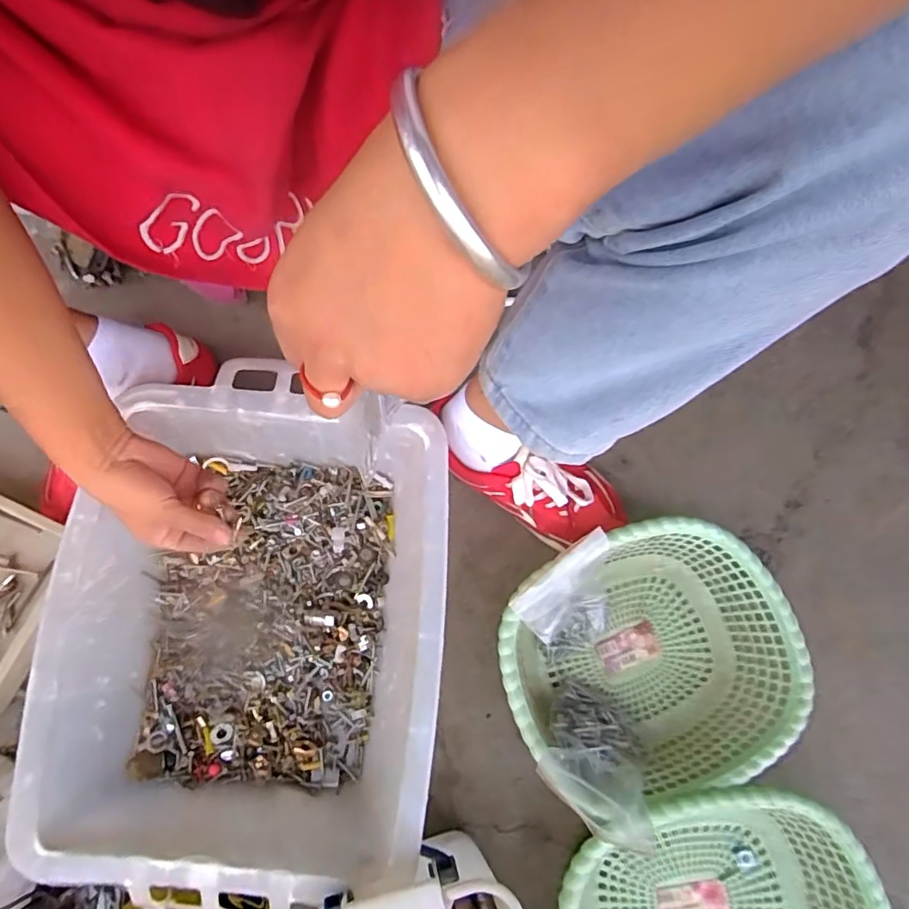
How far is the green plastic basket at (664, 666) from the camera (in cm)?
53.1
